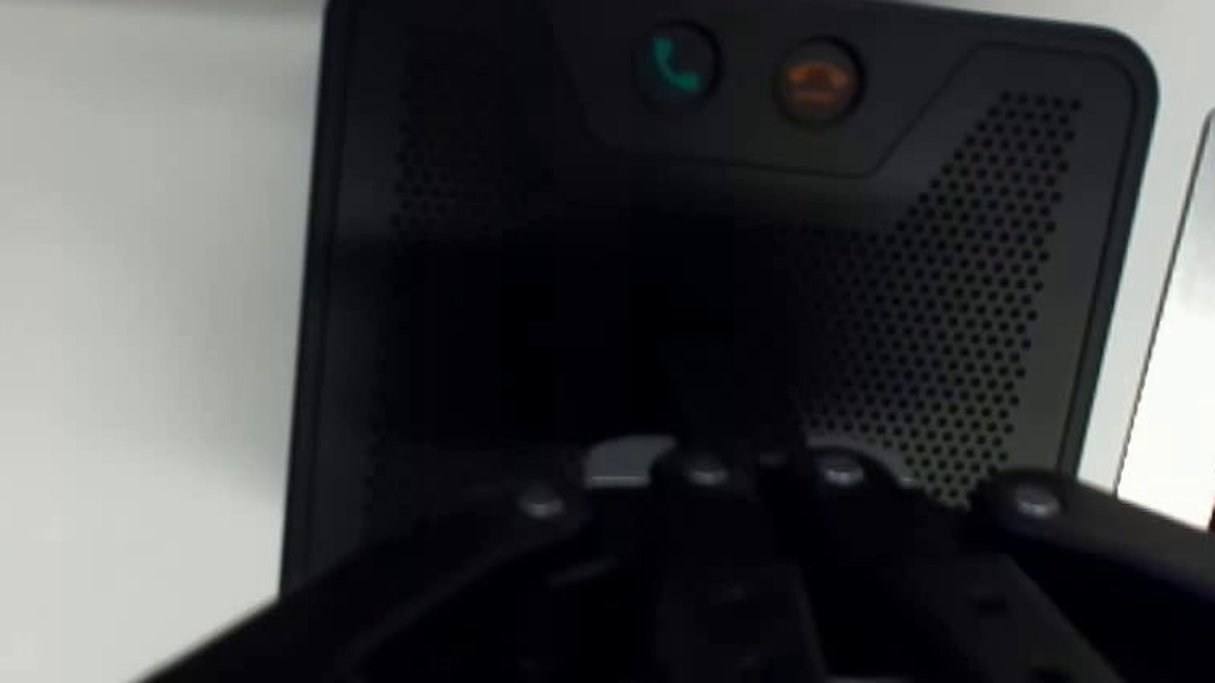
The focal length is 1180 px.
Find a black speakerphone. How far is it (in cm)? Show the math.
Pixel: (684, 218)
Opposite edges: (304, 265), (1108, 332)
Apparent size = √((1108 − 304)² + (332 − 265)²) = 807 px
Physical size ≈ 11.6 cm
Depth = focal length × physical size / apparent size = 1180 × 11.6 / 807 = 17.0 cm
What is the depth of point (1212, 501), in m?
0.258
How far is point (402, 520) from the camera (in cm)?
17.1
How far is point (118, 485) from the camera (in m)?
0.246
